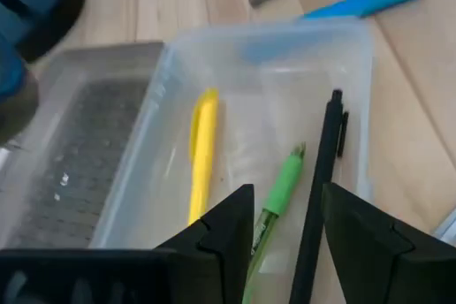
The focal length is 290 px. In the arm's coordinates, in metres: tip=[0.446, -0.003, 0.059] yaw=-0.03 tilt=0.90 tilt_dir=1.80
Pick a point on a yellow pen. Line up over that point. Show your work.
Yellow pen: at (204, 154)
Where the gripper would land: (312, 226)
Offset right in the image ~ -0.062 m
Offset up in the image ~ 0.048 m
Image right, in the arm's axes = (cos(yaw), sin(yaw)) = (cos(-0.03), sin(-0.03)) = (1.000, -0.030)
Image up, in the arm's axes = (-sin(yaw), cos(yaw)) = (0.030, 1.000)
Move = offset right * image right + offset up * image up = -0.062 * (1.000, -0.030) + 0.048 * (0.030, 1.000) = (-0.061, 0.050) m
New position = tip + move = (0.446, -0.003) + (-0.061, 0.050) = (0.385, 0.047) m
Length of the move = sqrt((-0.061)**2 + 0.050**2) = 0.079 m
Lined up before the move (within 0.02 m)? 0.079 >= 0.02, so no
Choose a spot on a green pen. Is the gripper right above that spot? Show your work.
Green pen: at (284, 186)
Where the gripper would land: (312, 226)
Offset right in the image ~ -0.013 m
Offset up in the image ~ 0.022 m
Image right, in the arm's axes = (cos(yaw), sin(yaw)) = (cos(-0.03), sin(-0.03)) = (1.000, -0.030)
Image up, in the arm's axes = (-sin(yaw), cos(yaw)) = (0.030, 1.000)
Move = offset right * image right + offset up * image up = -0.013 * (1.000, -0.030) + 0.022 * (0.030, 1.000) = (-0.012, 0.022) m
New position = tip + move = (0.446, -0.003) + (-0.012, 0.022) = (0.434, 0.019) m
Length of the move = sqrt((-0.012)**2 + 0.022**2) = 0.025 m
Lined up (within 0.02 m)? 0.025 >= 0.02, so no
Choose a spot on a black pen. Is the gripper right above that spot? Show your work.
Black pen: at (323, 175)
Where the gripper would land: (312, 226)
Offset right in the image ~ 0.009 m
Offset up in the image ~ 0.027 m
Image right, in the arm's axes = (cos(yaw), sin(yaw)) = (cos(-0.03), sin(-0.03)) = (1.000, -0.030)
Image up, in the arm's axes = (-sin(yaw), cos(yaw)) = (0.030, 1.000)
Move = offset right * image right + offset up * image up = 0.009 * (1.000, -0.030) + 0.027 * (0.030, 1.000) = (0.010, 0.027) m
New position = tip + move = (0.446, -0.003) + (0.010, 0.027) = (0.456, 0.024) m
Length of the move = sqrt(0.010**2 + 0.027**2) = 0.029 m
Lined up (within 0.02 m)? 0.029 >= 0.02, so no
